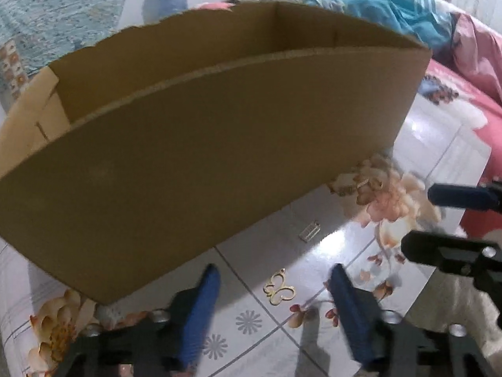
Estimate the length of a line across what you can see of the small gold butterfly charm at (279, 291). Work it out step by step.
Actual span: about 1.8 cm
Endpoints: (271, 276), (285, 301)
Apparent span = sqrt((285 - 271)^2 + (301 - 276)^2) = 29 px
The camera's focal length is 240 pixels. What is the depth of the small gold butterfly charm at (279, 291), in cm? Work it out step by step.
Distance = focal length * actual span / apparent span = 240 * 1.8 / 29 = 14.9 cm
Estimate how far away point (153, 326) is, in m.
0.066
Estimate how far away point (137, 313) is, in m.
0.123
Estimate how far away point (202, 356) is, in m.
0.114
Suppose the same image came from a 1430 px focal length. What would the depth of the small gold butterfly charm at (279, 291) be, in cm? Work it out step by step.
Distance = focal length * actual span / apparent span = 1430 * 1.8 / 29 = 88.8 cm
